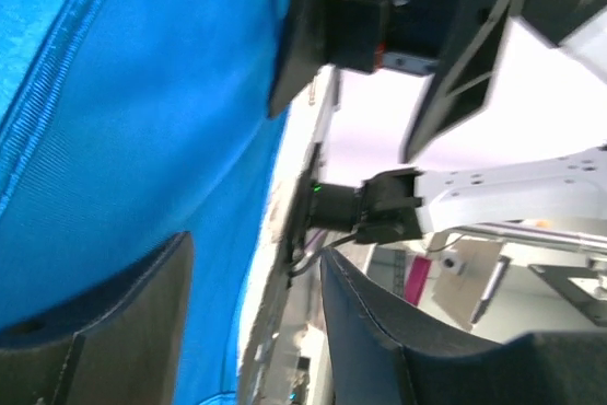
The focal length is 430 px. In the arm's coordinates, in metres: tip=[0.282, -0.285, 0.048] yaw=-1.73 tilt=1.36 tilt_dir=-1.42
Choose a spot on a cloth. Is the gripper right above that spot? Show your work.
Cloth: at (96, 71)
Going straight down, the gripper lands at: (160, 242)
Offset right in the image ≈ -0.019 m
Offset up in the image ≈ 0.068 m
Image right, in the arm's axes = (cos(yaw), sin(yaw)) = (cos(-1.73), sin(-1.73)) = (-0.159, -0.987)
Image up, in the arm's axes = (-sin(yaw), cos(yaw)) = (0.987, -0.159)
Move = offset right × image right + offset up × image up = -0.019 × (-0.159, -0.987) + 0.068 × (0.987, -0.159) = (0.070, 0.008) m
Target = tip + move = (0.282, -0.285) + (0.070, 0.008) = (0.352, -0.277) m
Distance to move = √(0.070² + 0.008²) = 0.070 m
Lined up (within 0.02 m)? 0.070 ≥ 0.02, so no
